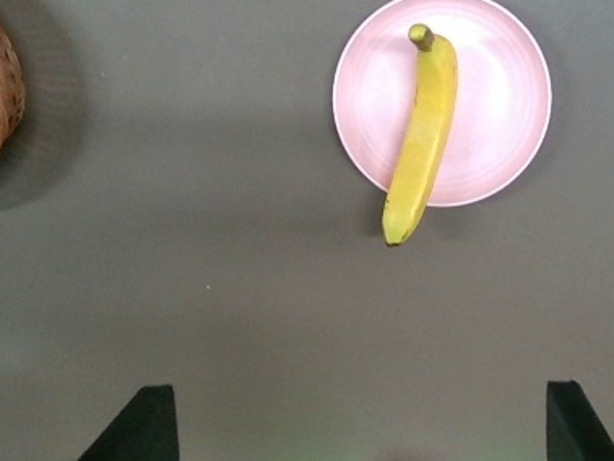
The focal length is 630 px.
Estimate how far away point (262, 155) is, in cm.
61.6
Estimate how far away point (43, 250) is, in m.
0.66
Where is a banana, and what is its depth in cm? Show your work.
Pixel: (429, 122)
Edge pixels: (408, 238), (436, 34)
Span in the image = sqrt((436 - 408)^2 + (238 - 34)^2) = 206 px
True span ≈ 18.1 cm
Distance = focal length * true span / span in the image = 630 * 18.1 / 206 = 55.4 cm
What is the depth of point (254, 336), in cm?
66.3
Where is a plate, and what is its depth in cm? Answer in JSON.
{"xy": [502, 111], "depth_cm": 58.0}
